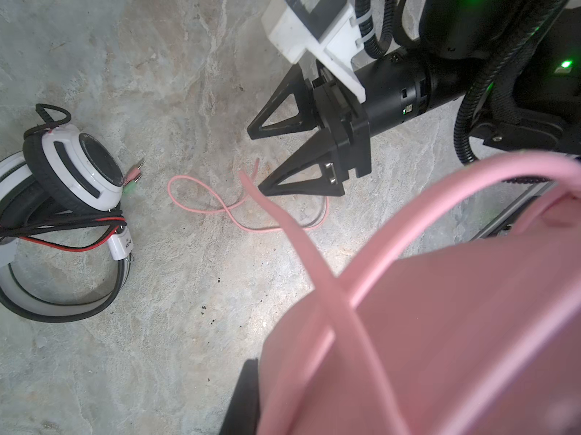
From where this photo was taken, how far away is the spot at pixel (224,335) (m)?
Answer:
The spot at pixel (224,335) lies at roughly 0.373 m from the camera.
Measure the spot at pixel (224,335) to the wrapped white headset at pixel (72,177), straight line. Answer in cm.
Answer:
The straight-line distance between the spot at pixel (224,335) and the wrapped white headset at pixel (72,177) is 28.9 cm.
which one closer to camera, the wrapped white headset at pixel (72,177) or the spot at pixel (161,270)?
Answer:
Checking the wrapped white headset at pixel (72,177) against the spot at pixel (161,270), the one with less depth is the wrapped white headset at pixel (72,177).
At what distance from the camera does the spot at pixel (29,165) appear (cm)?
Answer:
The camera is separated from the spot at pixel (29,165) by 21.3 cm.
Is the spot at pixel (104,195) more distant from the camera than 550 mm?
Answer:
no
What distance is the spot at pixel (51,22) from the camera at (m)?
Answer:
The depth of the spot at pixel (51,22) is 0.297 m.
